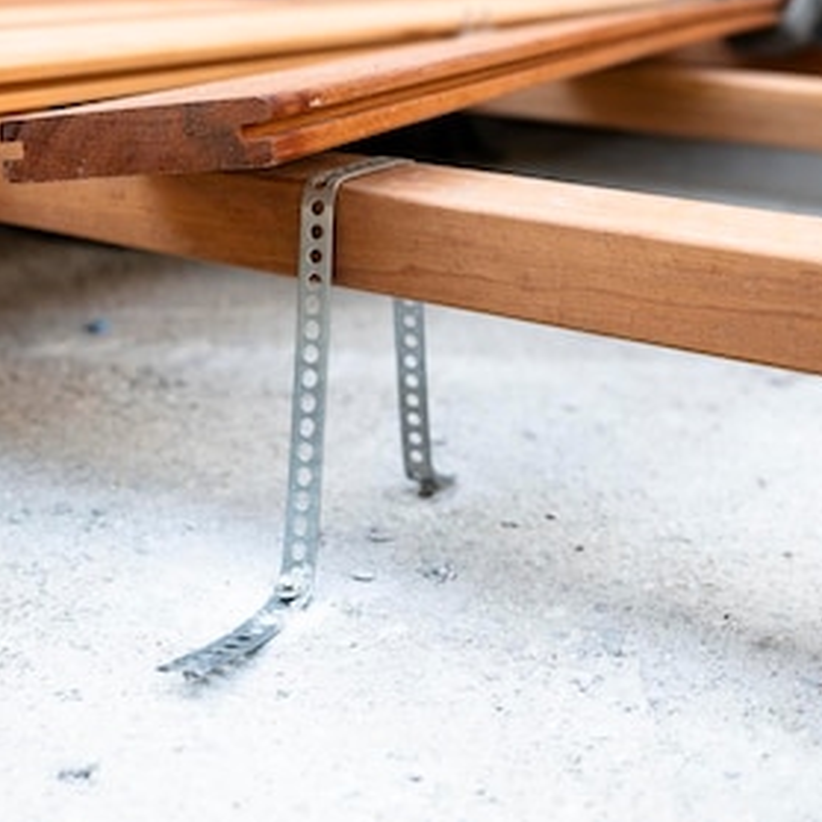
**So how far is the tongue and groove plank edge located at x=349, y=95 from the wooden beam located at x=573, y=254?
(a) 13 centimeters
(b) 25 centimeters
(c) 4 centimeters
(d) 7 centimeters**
a

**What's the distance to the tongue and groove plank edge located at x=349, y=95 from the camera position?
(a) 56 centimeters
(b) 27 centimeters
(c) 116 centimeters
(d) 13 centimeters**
c

